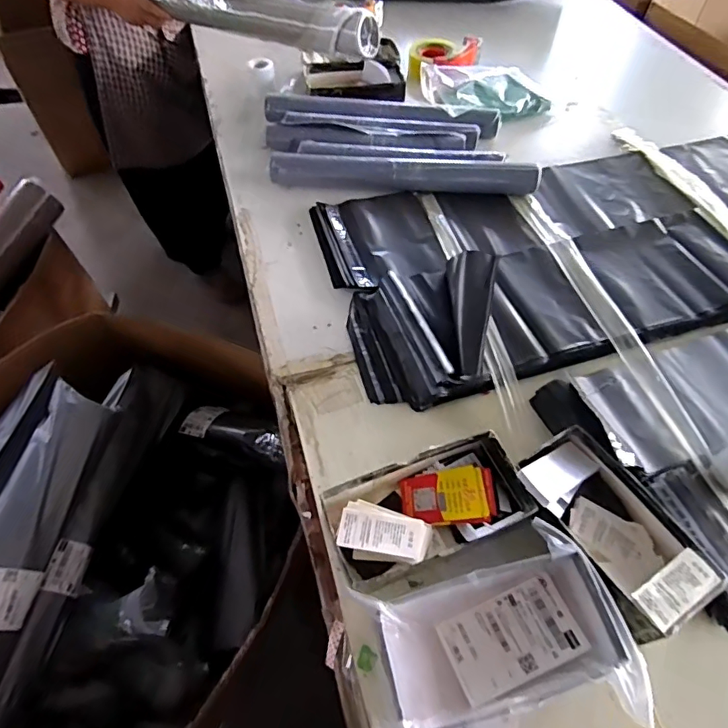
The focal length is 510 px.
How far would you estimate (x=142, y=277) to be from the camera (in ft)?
6.098

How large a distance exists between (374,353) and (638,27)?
1.253 m

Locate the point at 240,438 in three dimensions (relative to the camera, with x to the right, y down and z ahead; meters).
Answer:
(-0.232, 0.141, 0.962)

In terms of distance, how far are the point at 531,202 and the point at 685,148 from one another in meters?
0.386

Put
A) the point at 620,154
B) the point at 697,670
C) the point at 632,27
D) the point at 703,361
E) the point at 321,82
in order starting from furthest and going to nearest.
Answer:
the point at 632,27, the point at 321,82, the point at 620,154, the point at 703,361, the point at 697,670

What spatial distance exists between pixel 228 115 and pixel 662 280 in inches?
35.82

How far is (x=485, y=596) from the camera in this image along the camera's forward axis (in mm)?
533

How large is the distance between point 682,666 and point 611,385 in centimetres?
32.9

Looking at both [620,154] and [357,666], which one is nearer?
[357,666]

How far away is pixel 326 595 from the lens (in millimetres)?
551

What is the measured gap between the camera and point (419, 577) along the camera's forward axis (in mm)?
554

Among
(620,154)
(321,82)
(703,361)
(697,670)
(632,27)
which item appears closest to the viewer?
(697,670)

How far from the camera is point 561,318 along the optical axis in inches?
28.70

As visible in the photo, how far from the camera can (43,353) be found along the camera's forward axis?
968 mm

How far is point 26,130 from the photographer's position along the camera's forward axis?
228.9cm

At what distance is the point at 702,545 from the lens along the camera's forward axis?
55.2 centimetres

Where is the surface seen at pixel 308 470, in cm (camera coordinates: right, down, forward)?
(-6.9, 13.3, 63.4)

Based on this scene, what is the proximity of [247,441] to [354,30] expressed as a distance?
0.724m

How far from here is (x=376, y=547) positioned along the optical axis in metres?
0.536

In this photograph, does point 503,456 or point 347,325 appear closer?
point 503,456

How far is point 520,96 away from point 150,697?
4.059 feet

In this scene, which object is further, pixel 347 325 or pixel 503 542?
pixel 347 325

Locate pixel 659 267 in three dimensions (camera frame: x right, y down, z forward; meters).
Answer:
(0.466, -0.152, 0.789)
